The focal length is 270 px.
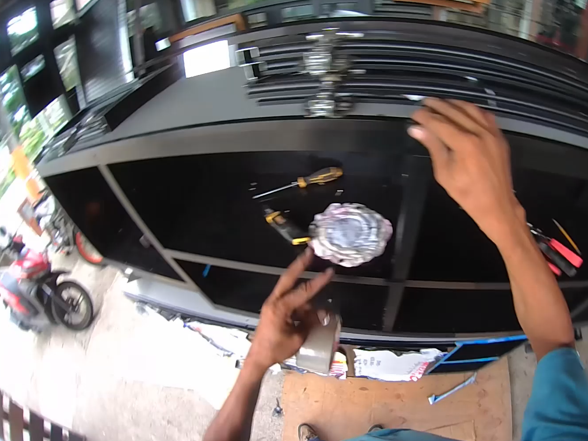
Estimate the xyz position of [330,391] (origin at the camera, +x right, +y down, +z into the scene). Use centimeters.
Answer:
(15.0, 89.0, 120.4)

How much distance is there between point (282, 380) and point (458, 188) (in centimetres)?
142.1

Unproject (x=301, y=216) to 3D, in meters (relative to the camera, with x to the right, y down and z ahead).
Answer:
(0.016, -0.010, 0.620)

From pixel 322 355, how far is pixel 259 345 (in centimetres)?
8.6

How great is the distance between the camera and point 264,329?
0.307m

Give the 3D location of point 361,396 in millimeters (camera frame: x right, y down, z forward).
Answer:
(306, 913, 1153)

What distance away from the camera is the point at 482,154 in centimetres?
18.3

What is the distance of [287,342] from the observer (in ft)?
0.982

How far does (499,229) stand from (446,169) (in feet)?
0.258

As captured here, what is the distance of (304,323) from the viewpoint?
1.088 feet

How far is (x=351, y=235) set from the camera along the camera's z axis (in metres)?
0.549

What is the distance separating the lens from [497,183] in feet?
0.616

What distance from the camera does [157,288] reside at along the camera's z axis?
38.93 inches

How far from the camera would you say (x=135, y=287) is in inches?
44.24

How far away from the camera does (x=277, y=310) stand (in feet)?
1.011
